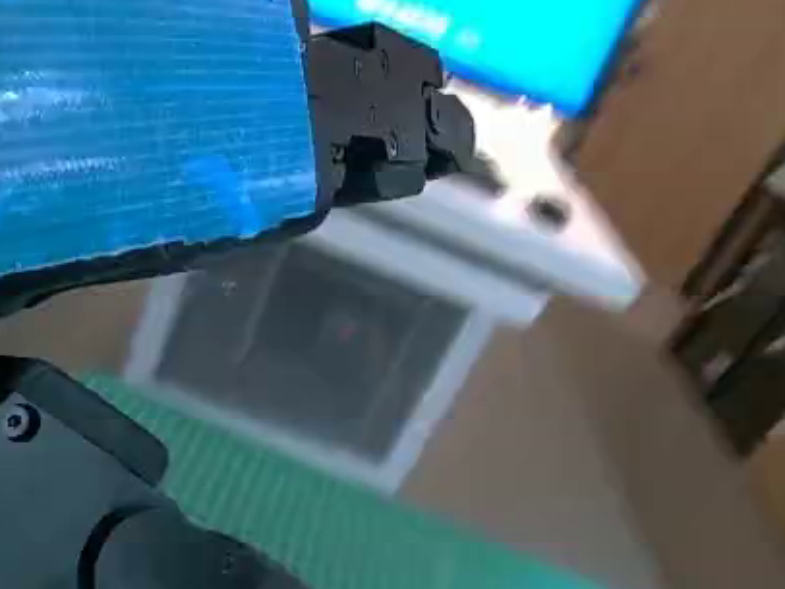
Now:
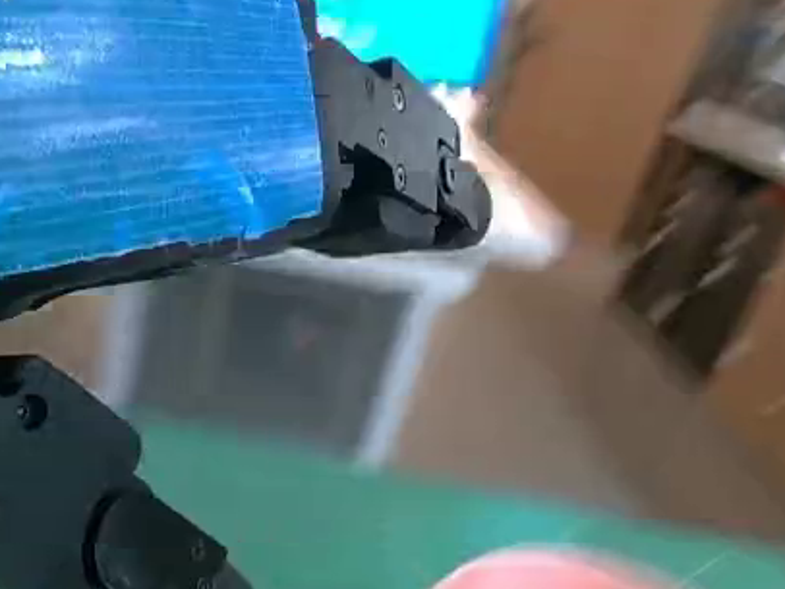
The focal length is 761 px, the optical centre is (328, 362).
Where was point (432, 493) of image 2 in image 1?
[468, 553]
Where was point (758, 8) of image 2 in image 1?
out of view
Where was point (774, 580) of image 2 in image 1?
out of view
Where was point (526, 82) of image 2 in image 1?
[620, 111]
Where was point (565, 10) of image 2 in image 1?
[675, 44]
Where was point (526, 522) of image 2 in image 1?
out of view
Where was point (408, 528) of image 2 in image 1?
out of view
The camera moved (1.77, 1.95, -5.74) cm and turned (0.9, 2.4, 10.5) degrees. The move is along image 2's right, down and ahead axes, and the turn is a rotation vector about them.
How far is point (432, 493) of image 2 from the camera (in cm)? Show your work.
Same point in image 1: (468, 553)
Lens distortion: small
Corrected for the turn = (468, 553) rotated by (-0.9, -2.4, -10.5) degrees = (469, 538)
Parallax in y = 538 − 493 = 45 px
Pixels from centre = 538 − 362 = 176 px
Depth = (focal length × move down − pixels from centre × move ahead) / parallax = (761 × 1.95 − 176 × (-5.74)) / 45 = (1483.95 − (-1010.24)) / 45 = 2494.19 / 45 = 55.4 cm
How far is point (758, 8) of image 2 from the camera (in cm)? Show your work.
Same point in image 1: out of view, so can't triangulate
Depth ≈ 257.4 cm
